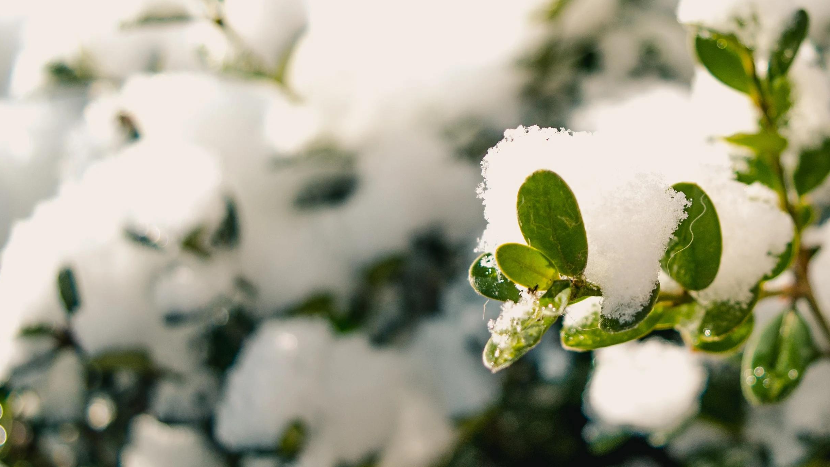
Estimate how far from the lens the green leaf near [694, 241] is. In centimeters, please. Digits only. 18.2
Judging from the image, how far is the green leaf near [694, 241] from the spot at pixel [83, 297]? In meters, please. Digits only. 0.177
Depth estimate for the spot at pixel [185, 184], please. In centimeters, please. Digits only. 27.9
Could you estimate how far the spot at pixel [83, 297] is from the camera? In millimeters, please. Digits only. 285
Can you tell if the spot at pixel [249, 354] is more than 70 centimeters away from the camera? no
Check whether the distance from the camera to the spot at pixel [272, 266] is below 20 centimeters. no
